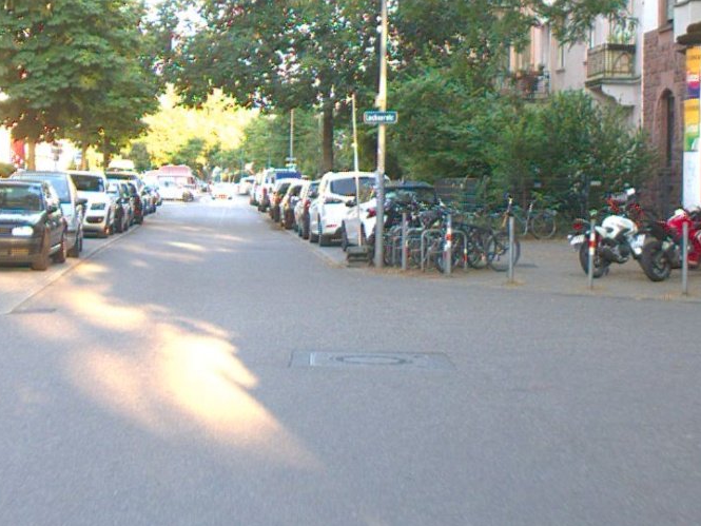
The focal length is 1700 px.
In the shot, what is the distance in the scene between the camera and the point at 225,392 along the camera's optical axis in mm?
11436

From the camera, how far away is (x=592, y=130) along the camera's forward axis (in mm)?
44098

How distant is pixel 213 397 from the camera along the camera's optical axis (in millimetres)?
11176

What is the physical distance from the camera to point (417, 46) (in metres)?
56.2

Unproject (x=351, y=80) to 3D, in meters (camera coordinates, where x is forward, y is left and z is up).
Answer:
(55.40, -0.03, 5.68)

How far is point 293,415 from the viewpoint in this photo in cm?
1042

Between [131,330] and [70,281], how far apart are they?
28.9 ft

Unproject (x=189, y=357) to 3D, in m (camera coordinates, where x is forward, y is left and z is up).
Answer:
(13.45, 1.28, -0.71)

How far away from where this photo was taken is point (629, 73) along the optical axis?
49.8m

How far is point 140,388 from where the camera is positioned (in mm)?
11560

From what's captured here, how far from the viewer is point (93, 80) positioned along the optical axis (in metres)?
45.5

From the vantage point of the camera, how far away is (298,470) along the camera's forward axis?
8.69 meters

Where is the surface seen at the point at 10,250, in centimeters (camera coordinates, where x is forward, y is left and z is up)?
(2760, 557, 20)
